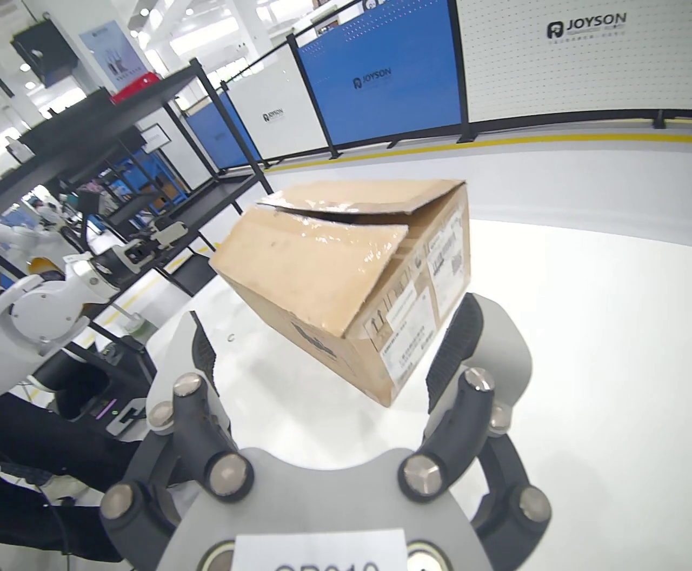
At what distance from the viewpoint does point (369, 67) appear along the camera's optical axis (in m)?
2.11

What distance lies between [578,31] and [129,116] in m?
2.30

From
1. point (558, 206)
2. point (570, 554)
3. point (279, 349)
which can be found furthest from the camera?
point (558, 206)

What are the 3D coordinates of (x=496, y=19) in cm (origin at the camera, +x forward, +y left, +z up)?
(149.0, -95.6, 170.1)

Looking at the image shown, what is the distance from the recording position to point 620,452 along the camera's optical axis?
8.57 inches

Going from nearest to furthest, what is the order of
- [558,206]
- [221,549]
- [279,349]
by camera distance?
1. [221,549]
2. [279,349]
3. [558,206]

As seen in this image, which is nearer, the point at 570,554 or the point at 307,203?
the point at 570,554

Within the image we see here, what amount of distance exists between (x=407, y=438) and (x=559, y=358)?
19.5 centimetres

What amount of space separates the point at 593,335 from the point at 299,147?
3.40m

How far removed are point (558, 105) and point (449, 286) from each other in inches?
87.80

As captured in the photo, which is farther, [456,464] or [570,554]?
[570,554]

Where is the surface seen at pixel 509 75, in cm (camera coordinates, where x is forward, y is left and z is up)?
(168.7, -113.7, 145.8)

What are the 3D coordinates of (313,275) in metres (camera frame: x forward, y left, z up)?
(0.279, 0.034, 0.009)

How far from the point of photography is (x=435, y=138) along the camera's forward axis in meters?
2.40

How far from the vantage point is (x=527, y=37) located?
1475 mm

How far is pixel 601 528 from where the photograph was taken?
0.627 ft

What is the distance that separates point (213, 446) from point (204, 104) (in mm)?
4477

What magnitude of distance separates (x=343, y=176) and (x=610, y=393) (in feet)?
8.49

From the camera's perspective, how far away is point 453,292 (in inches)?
14.41

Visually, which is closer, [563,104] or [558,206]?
[558,206]

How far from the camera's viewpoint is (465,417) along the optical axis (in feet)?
0.22

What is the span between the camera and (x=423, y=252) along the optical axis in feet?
0.89

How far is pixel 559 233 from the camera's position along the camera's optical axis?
39.2cm
